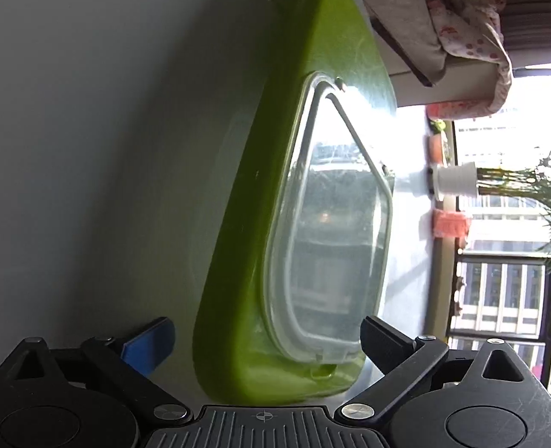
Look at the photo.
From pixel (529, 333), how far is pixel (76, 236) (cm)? 294 centimeters
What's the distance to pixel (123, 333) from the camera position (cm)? 13 centimeters
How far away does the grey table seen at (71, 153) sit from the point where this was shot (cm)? 11 centimeters
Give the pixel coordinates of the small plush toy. not found
